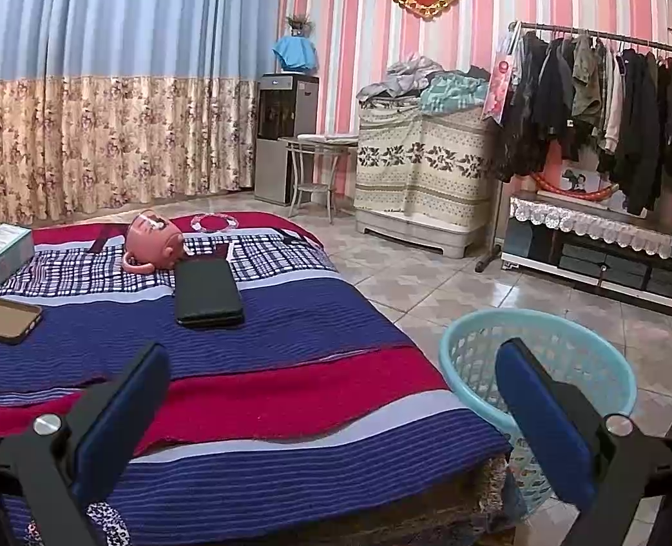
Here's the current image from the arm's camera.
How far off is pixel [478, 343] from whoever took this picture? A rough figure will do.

Close to 51 centimetres.

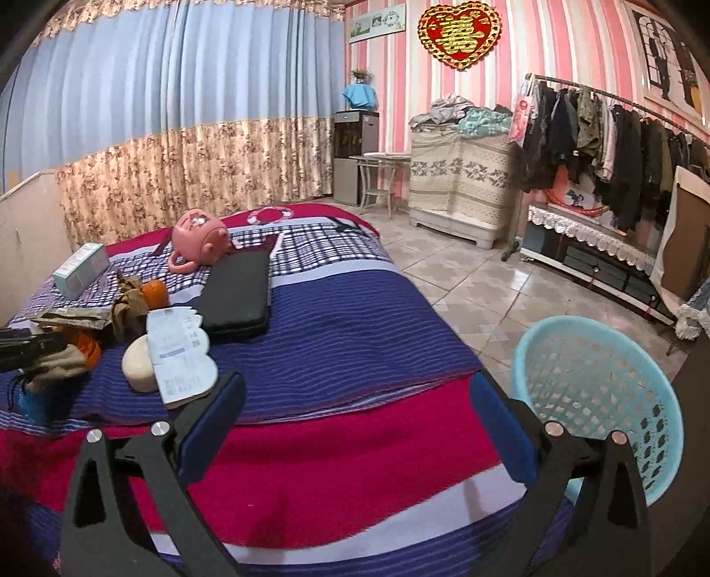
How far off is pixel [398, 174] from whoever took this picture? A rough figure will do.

Close to 238 centimetres.

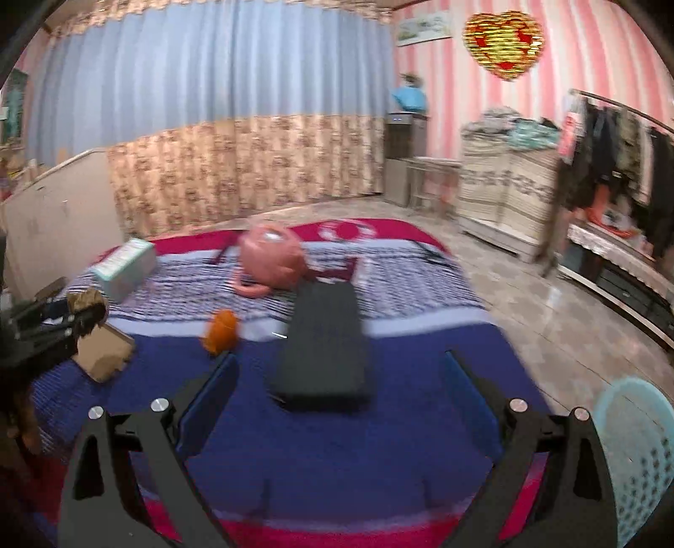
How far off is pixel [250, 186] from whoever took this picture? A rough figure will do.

Close to 224 centimetres.

